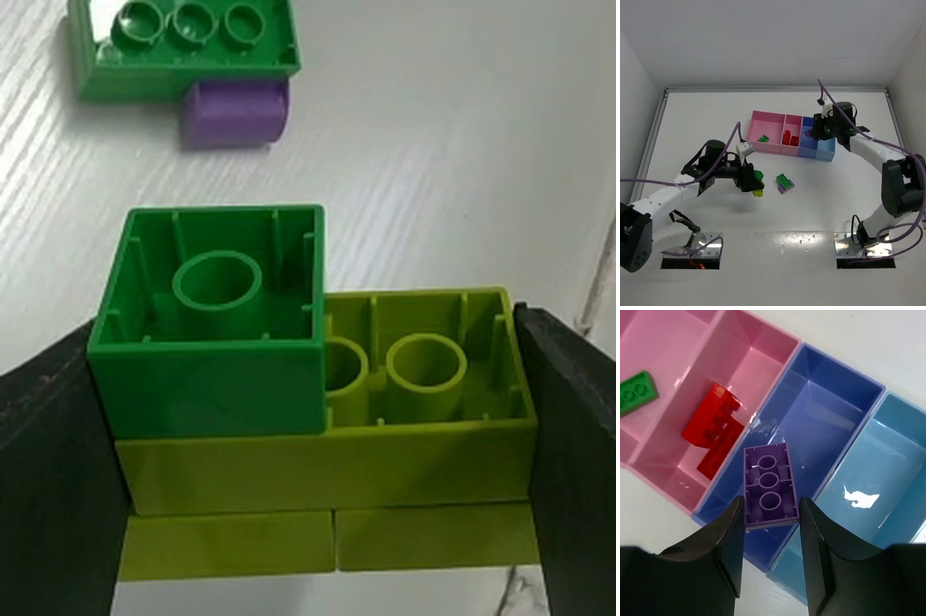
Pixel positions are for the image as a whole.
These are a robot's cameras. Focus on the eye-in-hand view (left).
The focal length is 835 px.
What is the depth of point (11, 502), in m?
0.089
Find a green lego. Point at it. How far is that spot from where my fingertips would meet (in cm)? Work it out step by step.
Where the fingertips would meet: pixel (331, 327), depth ≈ 14.9 cm
Green lego: pixel (213, 319), depth ≈ 12.3 cm
Forward = object depth - fingertip depth = 12.3 - 14.9 = -2.6 cm
Right of the fingertips ≈ -1.6 cm
Down from the fingertips ≈ -0.4 cm
Distance = √(forward² + right² + down²) = √((-2.6)² + (-1.6)² + (-0.4)²) = 3.1 cm
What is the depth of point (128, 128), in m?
0.263
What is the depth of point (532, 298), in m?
0.324
